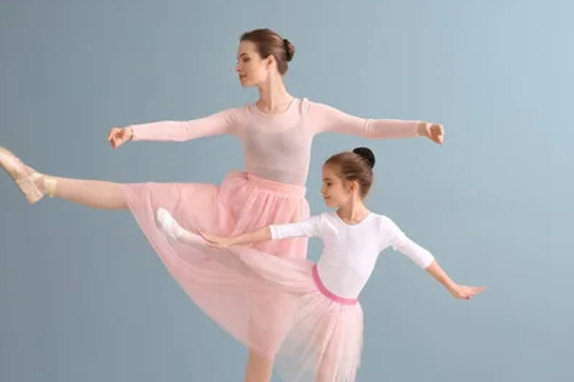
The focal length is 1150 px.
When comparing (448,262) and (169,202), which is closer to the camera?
(169,202)

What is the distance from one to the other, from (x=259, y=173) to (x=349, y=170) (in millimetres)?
341

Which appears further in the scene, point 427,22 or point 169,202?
point 427,22

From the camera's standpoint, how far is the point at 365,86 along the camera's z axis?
4.50 metres

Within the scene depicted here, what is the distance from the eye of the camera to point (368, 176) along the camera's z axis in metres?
3.51

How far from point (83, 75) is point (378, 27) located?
45.7 inches

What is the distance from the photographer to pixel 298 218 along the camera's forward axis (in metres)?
3.67

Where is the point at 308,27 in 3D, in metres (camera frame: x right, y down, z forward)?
(0.08, -0.64, 4.51)

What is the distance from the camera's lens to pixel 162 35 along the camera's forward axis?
14.7 feet

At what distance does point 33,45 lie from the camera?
4.44 meters

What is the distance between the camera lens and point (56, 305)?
4391 mm

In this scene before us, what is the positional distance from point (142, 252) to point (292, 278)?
1.05 m

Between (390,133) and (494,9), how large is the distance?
44.0 inches

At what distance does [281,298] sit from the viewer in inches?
140

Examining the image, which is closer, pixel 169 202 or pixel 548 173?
pixel 169 202

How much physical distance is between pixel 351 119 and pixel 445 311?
1.11 meters

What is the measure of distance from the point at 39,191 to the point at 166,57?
115 centimetres

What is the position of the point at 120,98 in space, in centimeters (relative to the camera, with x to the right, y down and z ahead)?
(-64, -36, 444)

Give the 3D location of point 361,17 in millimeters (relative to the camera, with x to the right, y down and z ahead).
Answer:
(291, -677, 4518)

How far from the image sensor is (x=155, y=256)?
4414mm

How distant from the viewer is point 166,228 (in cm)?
350
